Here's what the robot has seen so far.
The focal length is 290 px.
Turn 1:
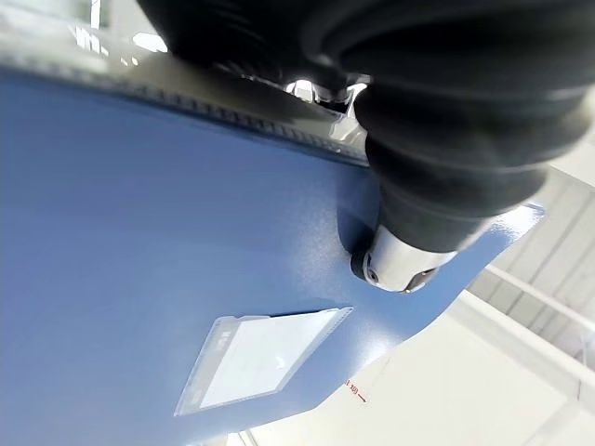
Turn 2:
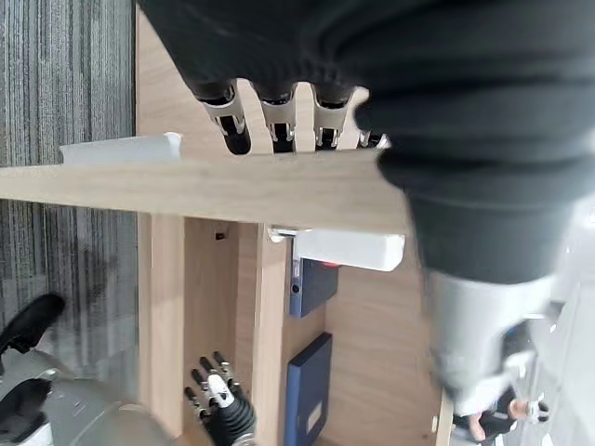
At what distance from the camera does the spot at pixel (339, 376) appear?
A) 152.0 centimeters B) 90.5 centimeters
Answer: B
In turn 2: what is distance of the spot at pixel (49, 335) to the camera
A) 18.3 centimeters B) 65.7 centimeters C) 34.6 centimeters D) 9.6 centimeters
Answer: B
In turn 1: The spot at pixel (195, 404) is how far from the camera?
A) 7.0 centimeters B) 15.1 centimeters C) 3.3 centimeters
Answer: B
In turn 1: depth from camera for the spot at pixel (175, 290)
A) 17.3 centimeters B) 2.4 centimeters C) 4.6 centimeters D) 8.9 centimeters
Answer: D
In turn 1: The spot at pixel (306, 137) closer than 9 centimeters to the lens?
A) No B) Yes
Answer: B
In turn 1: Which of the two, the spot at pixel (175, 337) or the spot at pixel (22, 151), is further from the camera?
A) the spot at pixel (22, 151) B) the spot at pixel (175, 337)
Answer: B
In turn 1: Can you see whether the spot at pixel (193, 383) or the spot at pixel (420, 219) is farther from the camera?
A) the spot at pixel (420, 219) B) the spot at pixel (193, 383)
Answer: B
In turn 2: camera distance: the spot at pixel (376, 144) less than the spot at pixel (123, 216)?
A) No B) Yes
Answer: B
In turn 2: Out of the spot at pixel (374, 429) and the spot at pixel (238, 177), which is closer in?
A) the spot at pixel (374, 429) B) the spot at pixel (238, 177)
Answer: B
